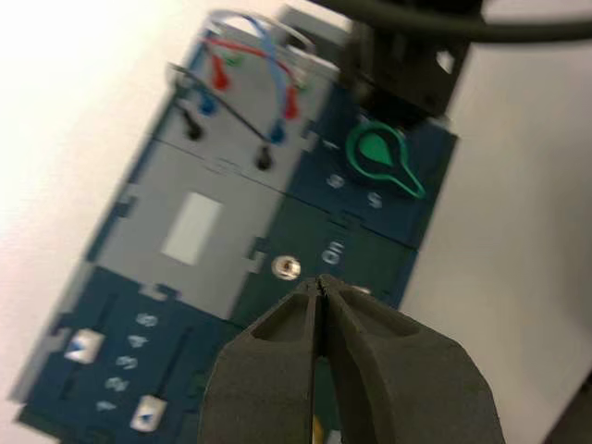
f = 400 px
### Tell me the distance from the camera to the spot at (560, 226). Use meters. Roughly is fine.
About 0.40 m.

### checking depth order, the spot at (122, 55) or the spot at (367, 81) nearer the camera?
The spot at (367, 81).

### How far from the camera would you say the spot at (25, 206) is in meters? Roughly is fine.
About 0.34 m.

### How far is the spot at (127, 93) from where the picture was taken in meters? Roughly is fine.
About 0.37 m.

### which is deeper the spot at (322, 258) or the spot at (35, 92)
The spot at (35, 92).

